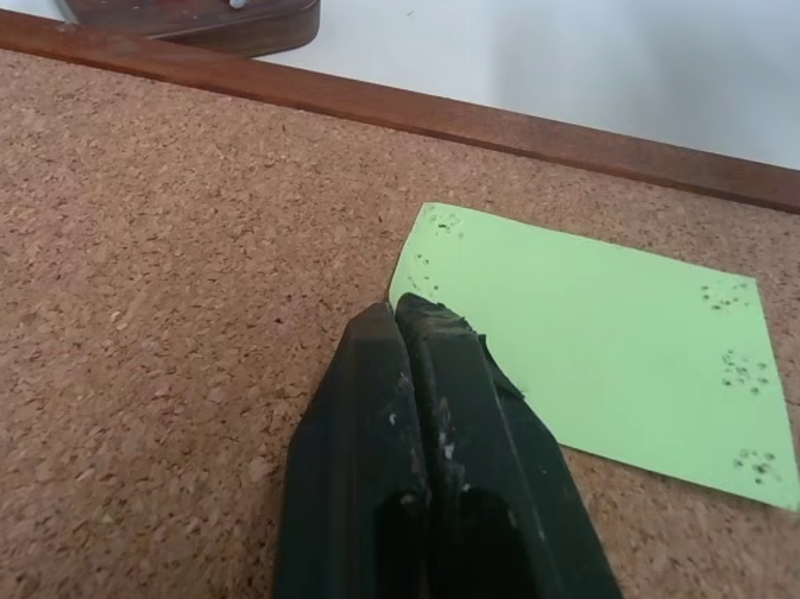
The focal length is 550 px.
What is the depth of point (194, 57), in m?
0.166
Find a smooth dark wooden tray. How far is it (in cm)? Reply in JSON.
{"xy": [277, 18], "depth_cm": 19.7}
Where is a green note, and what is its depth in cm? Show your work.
Position in the image: (634, 349)
Endpoints: (392, 287), (784, 398)
Apparent size = sqrt((784 - 392)**2 + (398 - 287)**2) = 407 px
Physical size ~ 7.9 cm
Depth = focal length * physical size / apparent size = 550 * 7.9 / 407 = 10.7 cm
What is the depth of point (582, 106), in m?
0.193
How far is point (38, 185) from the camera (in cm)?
12.6
